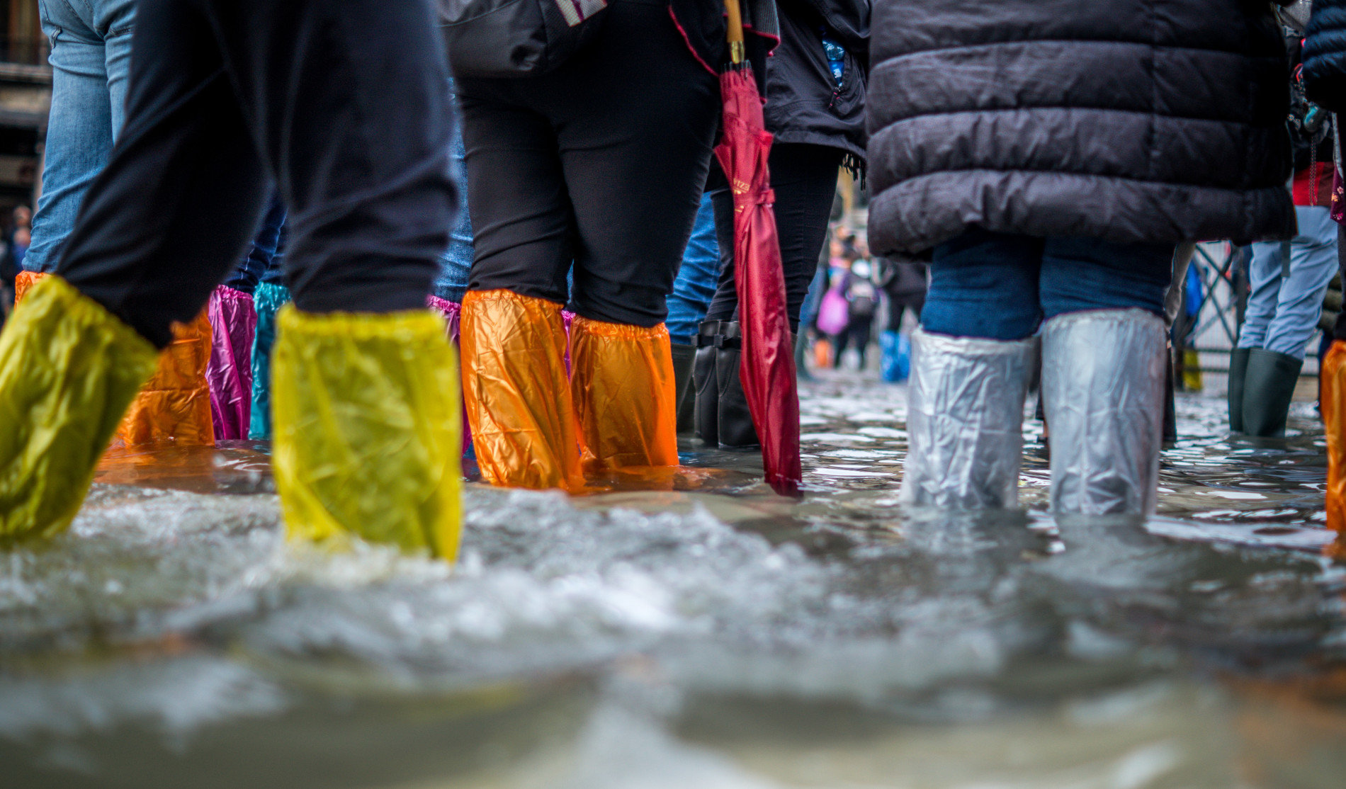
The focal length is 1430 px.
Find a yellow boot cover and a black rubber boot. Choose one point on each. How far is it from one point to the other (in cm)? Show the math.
Yellow boot cover: at (366, 428), depth ≈ 172.6 cm
Black rubber boot: at (720, 388), depth ≈ 330.3 cm
Offset in the image plane ≈ 48.4 cm
Depth offset = 330.3 − 172.6 = 157.7 cm
Straight-line distance = √(offset in the image plane² + depth offset²) = √(48.4² + 157.7²) = 165.0 cm
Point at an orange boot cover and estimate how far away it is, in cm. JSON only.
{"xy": [518, 391], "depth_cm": 240.5}
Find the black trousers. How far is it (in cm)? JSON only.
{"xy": [792, 222], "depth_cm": 321.0}
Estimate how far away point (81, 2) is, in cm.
279.2
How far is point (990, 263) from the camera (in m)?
2.18
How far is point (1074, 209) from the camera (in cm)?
204.3
